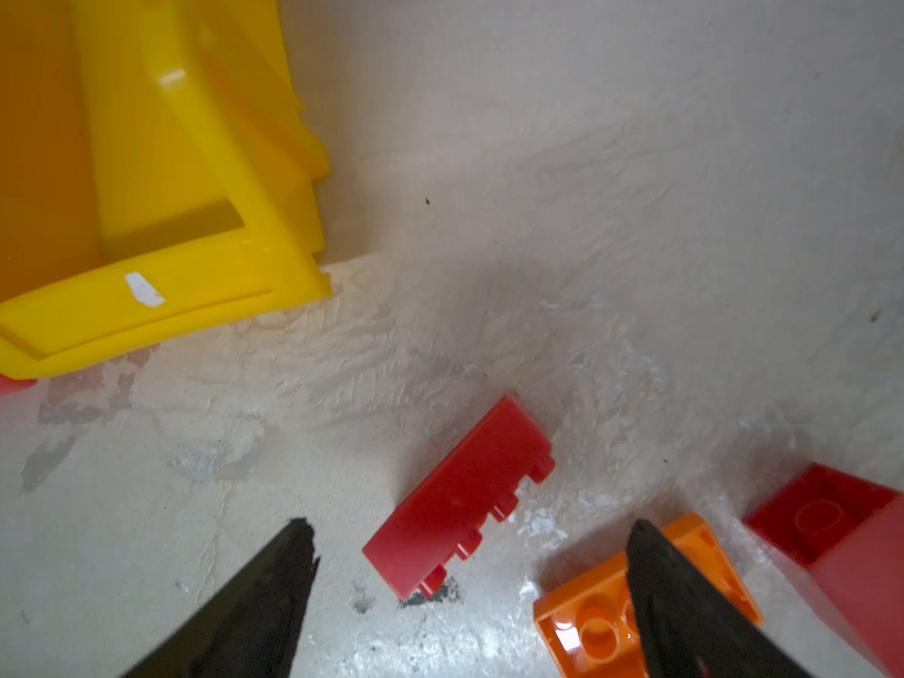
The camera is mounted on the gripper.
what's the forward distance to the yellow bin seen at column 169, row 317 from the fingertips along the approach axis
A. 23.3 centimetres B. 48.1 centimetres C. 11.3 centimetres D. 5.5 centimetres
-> D
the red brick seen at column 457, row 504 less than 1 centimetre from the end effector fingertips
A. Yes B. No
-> B
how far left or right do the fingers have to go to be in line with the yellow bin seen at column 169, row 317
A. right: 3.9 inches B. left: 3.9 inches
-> B
